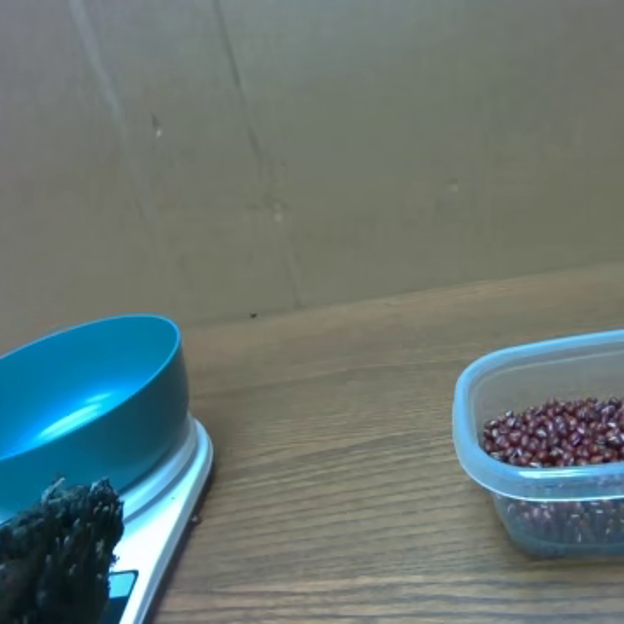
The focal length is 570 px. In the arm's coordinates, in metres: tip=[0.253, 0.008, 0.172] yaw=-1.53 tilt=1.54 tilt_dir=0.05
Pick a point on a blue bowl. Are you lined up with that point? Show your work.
Blue bowl: at (68, 409)
Going straight down, the gripper lands: below the picture
Offset right in the picture: about -0.285 m
Offset up in the picture: about 0.277 m
Picture right, in the arm's axes = (cos(yaw), sin(yaw)) = (cos(-1.53), sin(-1.53)) = (0.041, -0.999)
Picture up, in the arm's axes = (-sin(yaw), cos(yaw)) = (0.999, 0.041)
Move = offset right * picture right + offset up * picture up = -0.285 * (0.041, -0.999) + 0.277 * (0.999, 0.041) = (0.265, 0.296) m
Target = tip + move = (0.253, 0.008) + (0.265, 0.296) = (0.518, 0.304) m
Distance to move = sqrt(0.265^2 + 0.296^2) = 0.397 m
Lined up (within 0.02 m)? 0.397 >= 0.02, so no
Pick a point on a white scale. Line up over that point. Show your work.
White scale: at (162, 500)
Going straight down, the gripper lands: below the picture
Offset right in the picture: about -0.184 m
Offset up in the picture: about 0.194 m
Picture right, in the arm's axes = (cos(yaw), sin(yaw)) = (cos(-1.53), sin(-1.53)) = (0.041, -0.999)
Picture up, in the arm's axes = (-sin(yaw), cos(yaw)) = (0.999, 0.041)
Move = offset right * picture right + offset up * picture up = -0.184 * (0.041, -0.999) + 0.194 * (0.999, 0.041) = (0.186, 0.192) m
Target = tip + move = (0.253, 0.008) + (0.186, 0.192) = (0.439, 0.200) m
Distance to move = sqrt(0.186^2 + 0.192^2) = 0.267 m
Lined up before moving (within 0.02 m)? 0.267 >= 0.02, so no
